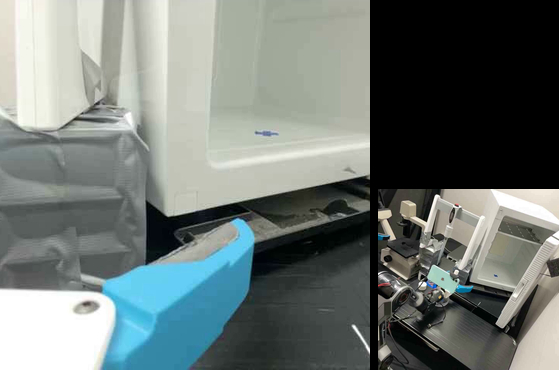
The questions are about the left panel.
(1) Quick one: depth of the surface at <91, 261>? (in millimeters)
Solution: 207 mm.
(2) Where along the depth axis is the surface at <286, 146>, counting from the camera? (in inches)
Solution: 11.7 in.
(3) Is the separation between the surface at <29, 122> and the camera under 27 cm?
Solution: Yes.
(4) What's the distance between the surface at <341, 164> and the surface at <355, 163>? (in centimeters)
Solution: 1.8 cm.
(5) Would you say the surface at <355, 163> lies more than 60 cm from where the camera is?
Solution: No.
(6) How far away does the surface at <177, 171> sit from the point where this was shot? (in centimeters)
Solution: 23.2 cm.
